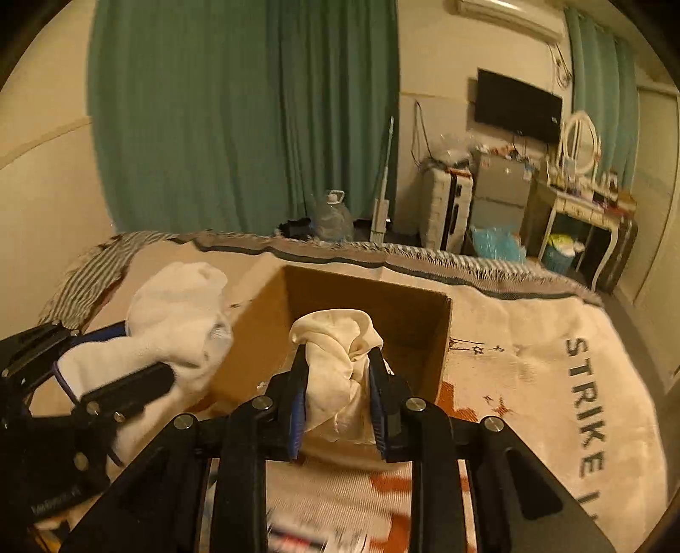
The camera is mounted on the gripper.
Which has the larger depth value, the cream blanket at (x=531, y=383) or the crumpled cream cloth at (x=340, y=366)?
The cream blanket.
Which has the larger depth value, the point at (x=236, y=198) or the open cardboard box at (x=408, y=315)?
The point at (x=236, y=198).
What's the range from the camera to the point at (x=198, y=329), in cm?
11.8 cm.
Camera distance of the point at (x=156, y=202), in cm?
89.7 cm.
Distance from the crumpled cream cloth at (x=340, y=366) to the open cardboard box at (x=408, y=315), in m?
0.226 m.
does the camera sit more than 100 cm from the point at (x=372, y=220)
Yes.
